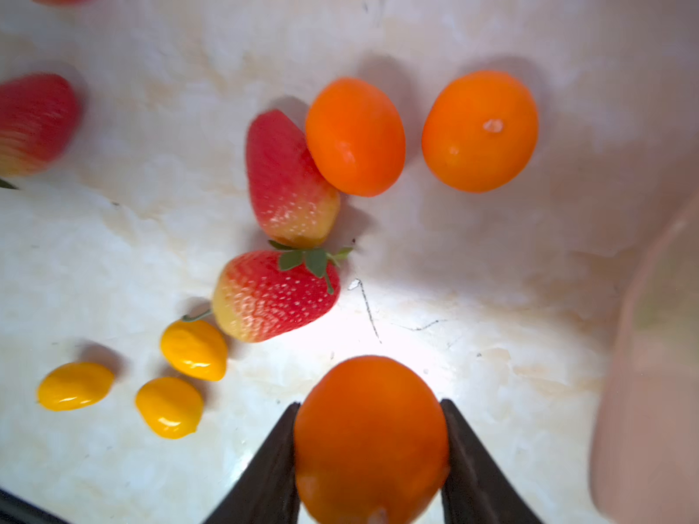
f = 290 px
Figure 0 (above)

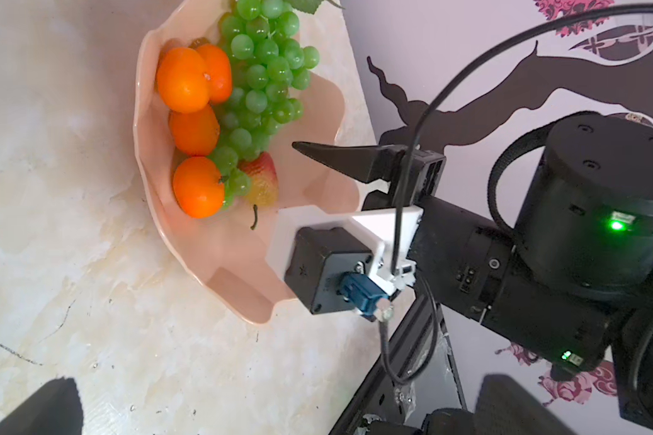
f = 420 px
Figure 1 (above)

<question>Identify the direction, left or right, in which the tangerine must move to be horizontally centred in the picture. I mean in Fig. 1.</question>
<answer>right</answer>
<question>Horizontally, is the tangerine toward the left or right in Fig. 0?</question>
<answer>right</answer>
